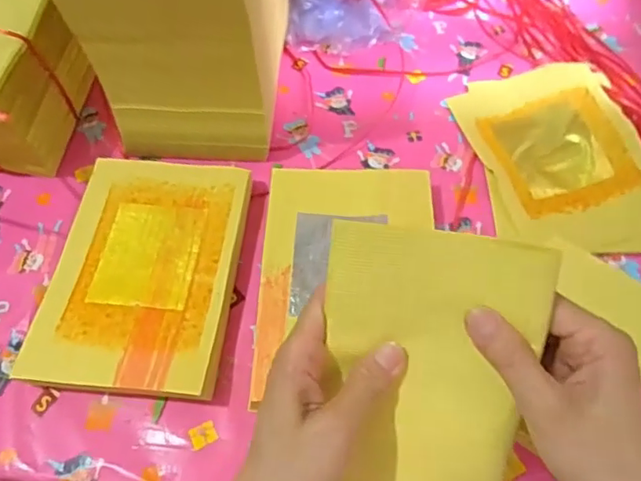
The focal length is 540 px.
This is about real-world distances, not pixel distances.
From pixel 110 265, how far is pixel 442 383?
13.19 inches

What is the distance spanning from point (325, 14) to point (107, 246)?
393 millimetres

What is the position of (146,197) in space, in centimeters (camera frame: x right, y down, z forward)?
(-17.1, -4.3, 53.5)

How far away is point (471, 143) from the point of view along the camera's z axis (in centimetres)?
58.5

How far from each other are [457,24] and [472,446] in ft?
1.83

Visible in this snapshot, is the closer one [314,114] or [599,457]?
[599,457]

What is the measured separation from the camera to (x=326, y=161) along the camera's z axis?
59.0cm

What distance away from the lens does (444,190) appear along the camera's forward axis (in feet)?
1.85

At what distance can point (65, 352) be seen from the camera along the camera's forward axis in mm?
460

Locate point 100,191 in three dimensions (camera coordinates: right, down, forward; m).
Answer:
(-0.219, -0.049, 0.543)

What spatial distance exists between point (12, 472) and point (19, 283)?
0.17 metres

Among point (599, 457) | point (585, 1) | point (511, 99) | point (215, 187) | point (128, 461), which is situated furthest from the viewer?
point (585, 1)

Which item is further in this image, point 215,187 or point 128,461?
point 215,187

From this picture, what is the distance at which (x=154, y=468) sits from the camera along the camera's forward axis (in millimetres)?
448

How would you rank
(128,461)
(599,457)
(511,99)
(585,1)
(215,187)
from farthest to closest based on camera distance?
(585,1) > (511,99) > (215,187) > (128,461) > (599,457)

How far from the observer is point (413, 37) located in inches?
26.63

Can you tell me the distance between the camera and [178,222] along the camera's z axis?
1.710ft

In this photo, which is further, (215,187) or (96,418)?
(215,187)

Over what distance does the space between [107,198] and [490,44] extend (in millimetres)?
486

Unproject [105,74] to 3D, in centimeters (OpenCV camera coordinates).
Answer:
(-20.5, -15.8, 51.6)

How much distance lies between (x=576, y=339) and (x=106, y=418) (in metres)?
0.38

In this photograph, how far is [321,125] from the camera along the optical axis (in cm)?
61.2

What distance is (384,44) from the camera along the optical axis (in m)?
0.67
